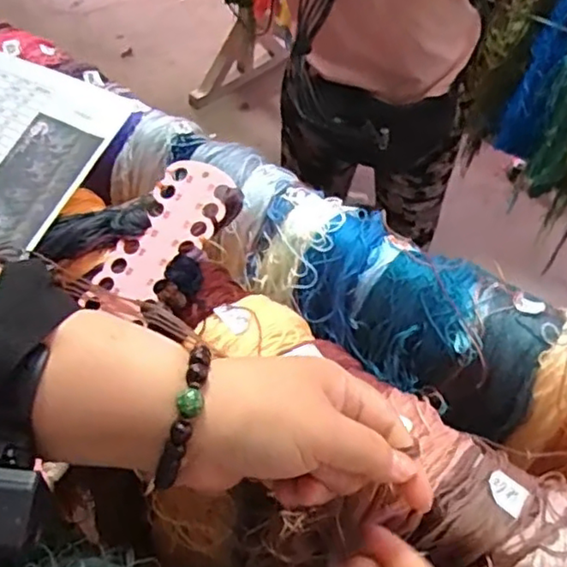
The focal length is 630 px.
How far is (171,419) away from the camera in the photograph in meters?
0.282

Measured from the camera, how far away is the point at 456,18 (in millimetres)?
979

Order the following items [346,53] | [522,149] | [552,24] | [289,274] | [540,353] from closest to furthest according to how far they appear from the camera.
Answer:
[540,353] < [289,274] < [346,53] < [552,24] < [522,149]

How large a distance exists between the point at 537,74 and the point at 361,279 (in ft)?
4.000

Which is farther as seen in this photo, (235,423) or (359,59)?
(359,59)

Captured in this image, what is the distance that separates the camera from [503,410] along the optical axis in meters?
0.519

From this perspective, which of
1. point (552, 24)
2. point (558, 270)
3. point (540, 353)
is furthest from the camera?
point (558, 270)

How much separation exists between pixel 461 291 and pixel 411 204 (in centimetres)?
86.1

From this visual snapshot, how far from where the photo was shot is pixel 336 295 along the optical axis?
56.8cm

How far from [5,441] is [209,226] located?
20.1cm

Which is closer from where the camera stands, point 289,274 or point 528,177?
point 289,274

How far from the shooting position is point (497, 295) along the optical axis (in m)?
0.529

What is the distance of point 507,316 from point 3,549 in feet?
1.299

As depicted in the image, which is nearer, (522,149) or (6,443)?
(6,443)

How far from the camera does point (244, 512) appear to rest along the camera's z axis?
48.0 cm

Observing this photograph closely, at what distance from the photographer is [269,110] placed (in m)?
2.490

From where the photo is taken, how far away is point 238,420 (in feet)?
0.933

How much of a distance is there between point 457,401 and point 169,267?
0.277 meters

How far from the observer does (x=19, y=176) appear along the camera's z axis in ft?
1.589

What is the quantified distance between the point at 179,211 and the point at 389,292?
0.205m

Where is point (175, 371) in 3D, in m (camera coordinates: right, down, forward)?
(-0.049, 0.039, 0.286)

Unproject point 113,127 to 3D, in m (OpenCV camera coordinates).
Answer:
(-0.134, -0.124, 0.488)

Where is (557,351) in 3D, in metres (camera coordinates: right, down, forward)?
(0.211, 0.051, 0.497)
